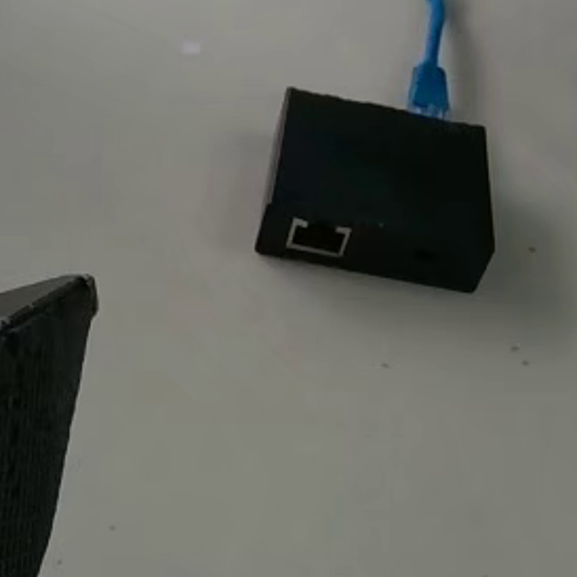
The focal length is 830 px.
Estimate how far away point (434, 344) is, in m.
0.200
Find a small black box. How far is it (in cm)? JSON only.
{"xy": [377, 188], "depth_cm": 20.9}
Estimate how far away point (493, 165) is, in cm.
24.7
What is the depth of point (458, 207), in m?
0.211
